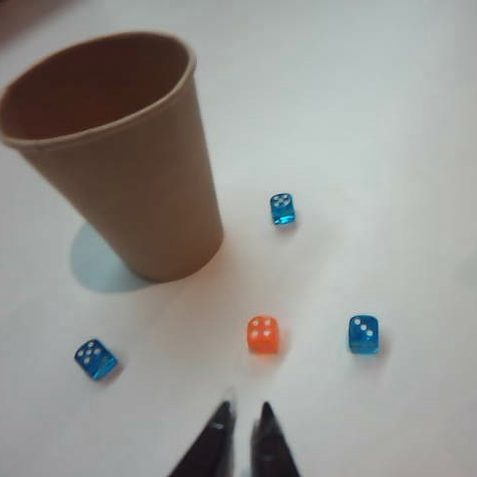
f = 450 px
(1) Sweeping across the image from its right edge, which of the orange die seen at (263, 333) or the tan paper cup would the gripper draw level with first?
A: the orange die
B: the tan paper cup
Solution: A
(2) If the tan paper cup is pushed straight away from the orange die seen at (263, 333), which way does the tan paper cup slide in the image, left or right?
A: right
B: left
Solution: B
